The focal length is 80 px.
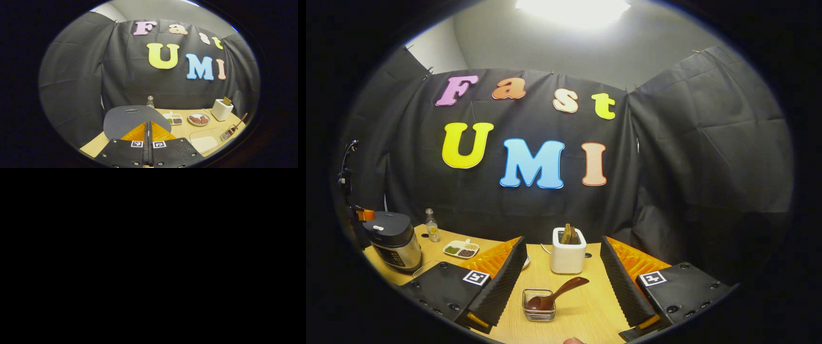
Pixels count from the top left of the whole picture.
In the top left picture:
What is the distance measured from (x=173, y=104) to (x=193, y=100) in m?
0.242

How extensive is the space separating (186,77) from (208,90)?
1.136ft

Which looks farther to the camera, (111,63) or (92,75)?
(111,63)

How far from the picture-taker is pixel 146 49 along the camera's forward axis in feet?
2.314

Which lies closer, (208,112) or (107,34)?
(208,112)

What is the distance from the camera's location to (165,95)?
747 millimetres

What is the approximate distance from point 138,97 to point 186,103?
1.756ft

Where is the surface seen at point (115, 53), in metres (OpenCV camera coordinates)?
(-0.390, -0.416, 0.718)

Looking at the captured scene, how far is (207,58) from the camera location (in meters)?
0.628

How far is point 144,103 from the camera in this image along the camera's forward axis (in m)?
0.783

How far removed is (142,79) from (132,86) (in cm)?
14.6

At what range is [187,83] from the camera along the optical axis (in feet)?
2.314

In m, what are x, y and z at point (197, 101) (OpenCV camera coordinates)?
(0.548, 0.214, 0.702)

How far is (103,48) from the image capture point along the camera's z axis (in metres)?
0.693

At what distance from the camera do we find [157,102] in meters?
0.766

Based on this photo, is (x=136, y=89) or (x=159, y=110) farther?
(x=136, y=89)

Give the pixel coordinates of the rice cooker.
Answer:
(133, 120)

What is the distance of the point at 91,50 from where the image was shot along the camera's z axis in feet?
1.784
